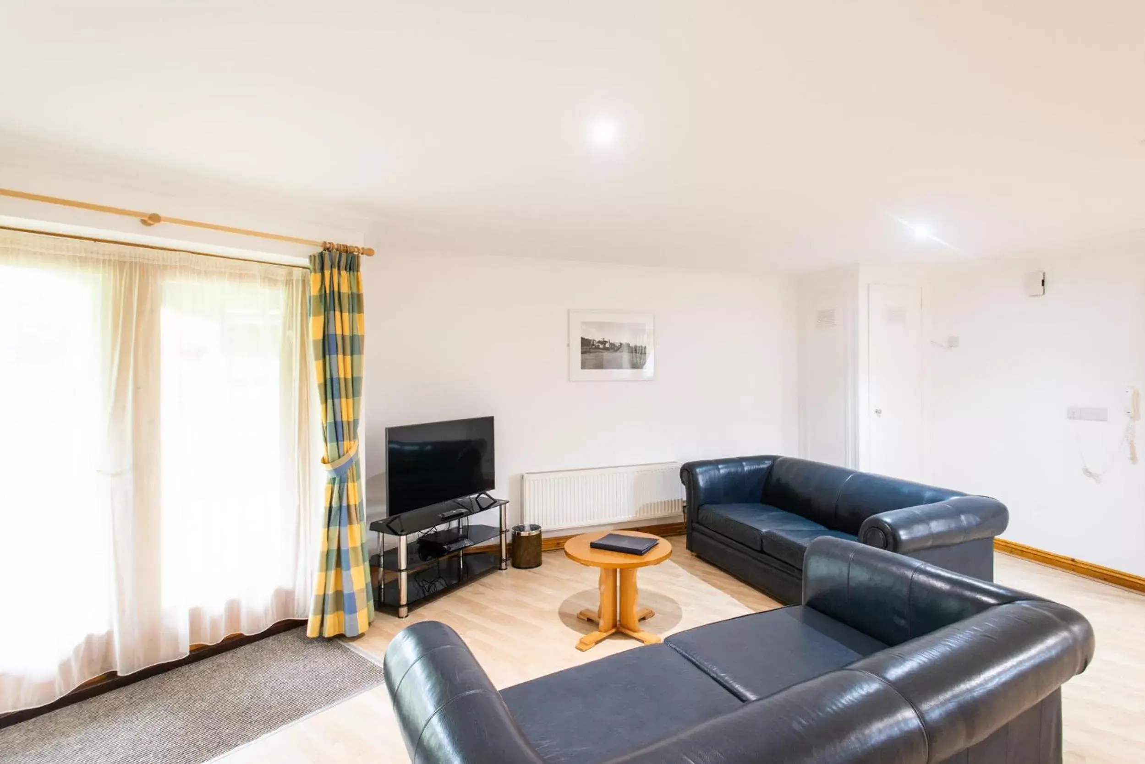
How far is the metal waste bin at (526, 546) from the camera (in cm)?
402.0
